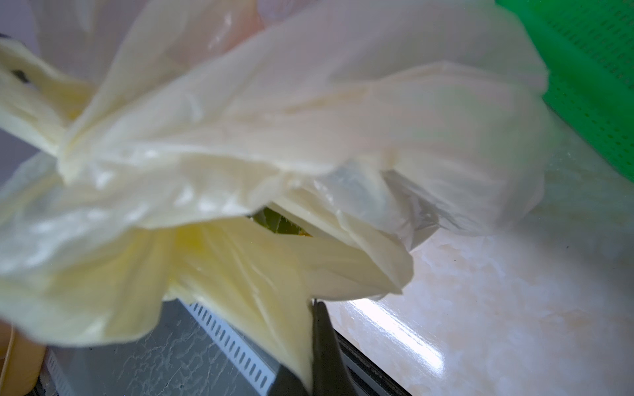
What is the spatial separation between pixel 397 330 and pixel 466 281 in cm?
9.4

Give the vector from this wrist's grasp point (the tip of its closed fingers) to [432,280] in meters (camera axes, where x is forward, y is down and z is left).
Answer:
(0.162, 0.046, -0.142)

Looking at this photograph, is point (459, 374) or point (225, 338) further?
point (225, 338)

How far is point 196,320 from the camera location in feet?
1.230

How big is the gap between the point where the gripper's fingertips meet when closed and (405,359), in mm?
240

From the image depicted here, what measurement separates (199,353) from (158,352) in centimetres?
9.8

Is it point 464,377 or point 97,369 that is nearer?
point 464,377

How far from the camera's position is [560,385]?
0.698ft

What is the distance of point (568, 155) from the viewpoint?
223 mm

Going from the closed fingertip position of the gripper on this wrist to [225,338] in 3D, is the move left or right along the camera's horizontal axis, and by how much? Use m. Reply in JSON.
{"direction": "left", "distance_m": 0.133}

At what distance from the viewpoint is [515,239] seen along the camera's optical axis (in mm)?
233

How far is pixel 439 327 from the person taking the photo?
9.88 inches

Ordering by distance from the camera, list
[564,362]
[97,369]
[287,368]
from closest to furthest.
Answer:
[287,368]
[564,362]
[97,369]

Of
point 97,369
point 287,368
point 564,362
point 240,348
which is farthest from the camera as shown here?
point 97,369

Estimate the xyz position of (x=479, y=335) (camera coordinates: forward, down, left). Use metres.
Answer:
(0.237, 0.145, -0.182)

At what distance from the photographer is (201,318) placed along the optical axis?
371 mm

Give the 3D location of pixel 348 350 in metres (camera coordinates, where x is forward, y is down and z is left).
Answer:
(0.285, 0.192, -0.050)

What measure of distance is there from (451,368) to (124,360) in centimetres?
56.2

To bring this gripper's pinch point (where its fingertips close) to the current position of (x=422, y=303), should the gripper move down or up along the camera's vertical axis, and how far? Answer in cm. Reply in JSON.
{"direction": "down", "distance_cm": 7.2}

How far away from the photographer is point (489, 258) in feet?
0.786

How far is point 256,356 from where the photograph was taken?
1.077 feet

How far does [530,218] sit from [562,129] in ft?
0.294

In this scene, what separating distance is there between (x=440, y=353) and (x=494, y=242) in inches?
5.09

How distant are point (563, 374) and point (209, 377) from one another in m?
0.442

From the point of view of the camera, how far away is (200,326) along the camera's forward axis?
37.1 centimetres

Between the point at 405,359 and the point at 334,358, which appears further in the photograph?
the point at 405,359

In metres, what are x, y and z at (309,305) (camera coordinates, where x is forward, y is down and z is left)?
(0.077, 0.037, 0.000)
